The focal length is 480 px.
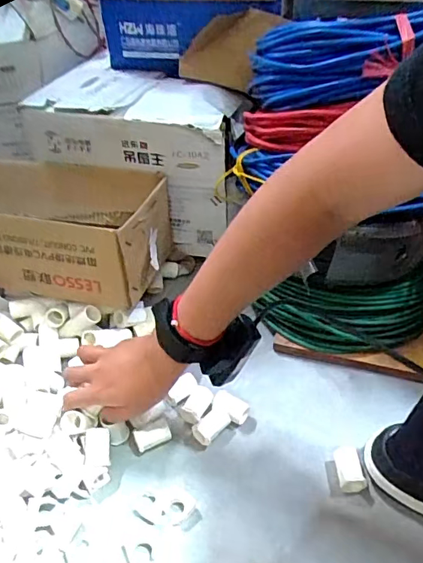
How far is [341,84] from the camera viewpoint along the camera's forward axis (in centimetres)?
46.5

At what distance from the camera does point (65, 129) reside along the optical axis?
0.660 metres

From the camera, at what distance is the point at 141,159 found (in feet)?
2.138

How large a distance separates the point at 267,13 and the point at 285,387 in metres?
0.492

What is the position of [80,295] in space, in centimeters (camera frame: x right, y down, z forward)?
(-16.4, 1.8, 59.6)

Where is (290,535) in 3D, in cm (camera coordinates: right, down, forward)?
(7.3, 23.6, 43.9)

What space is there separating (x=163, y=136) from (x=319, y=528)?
0.480 metres

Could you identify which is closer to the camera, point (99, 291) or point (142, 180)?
point (99, 291)

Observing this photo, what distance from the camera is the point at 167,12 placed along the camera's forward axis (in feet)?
2.287

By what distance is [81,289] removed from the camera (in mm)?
585

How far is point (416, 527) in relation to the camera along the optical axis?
44.4cm

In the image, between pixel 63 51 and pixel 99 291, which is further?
pixel 63 51

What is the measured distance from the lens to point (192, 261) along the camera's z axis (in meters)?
0.726

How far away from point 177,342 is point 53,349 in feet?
0.824

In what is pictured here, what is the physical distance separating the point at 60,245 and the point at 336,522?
416 millimetres

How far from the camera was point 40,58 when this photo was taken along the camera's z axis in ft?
2.573

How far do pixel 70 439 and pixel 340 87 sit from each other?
44.5 cm

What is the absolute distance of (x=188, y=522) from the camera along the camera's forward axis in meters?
0.453

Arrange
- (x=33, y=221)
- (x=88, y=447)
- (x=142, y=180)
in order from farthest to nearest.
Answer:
(x=142, y=180)
(x=33, y=221)
(x=88, y=447)

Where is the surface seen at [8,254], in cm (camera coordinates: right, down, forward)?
(-25.1, -3.3, 59.0)

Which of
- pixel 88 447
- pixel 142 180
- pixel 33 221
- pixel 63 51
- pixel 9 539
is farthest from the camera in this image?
pixel 63 51

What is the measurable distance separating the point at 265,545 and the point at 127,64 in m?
0.705

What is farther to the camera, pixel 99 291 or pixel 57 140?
pixel 57 140
